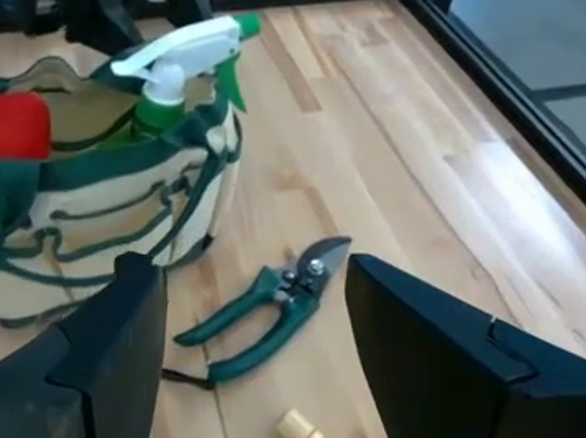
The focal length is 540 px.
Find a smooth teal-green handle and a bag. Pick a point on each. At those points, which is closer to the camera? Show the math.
Smooth teal-green handle: pixel (258, 296), depth ≈ 38.0 cm
Bag: pixel (25, 225), depth ≈ 27.5 cm
Compare the depths: 27.5 < 38.0
Closer: bag
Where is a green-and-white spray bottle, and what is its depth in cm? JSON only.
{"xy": [196, 50], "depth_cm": 30.2}
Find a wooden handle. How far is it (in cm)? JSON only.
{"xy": [297, 432], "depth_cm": 32.1}
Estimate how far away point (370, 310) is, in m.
0.094
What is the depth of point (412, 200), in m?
0.463
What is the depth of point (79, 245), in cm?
29.5
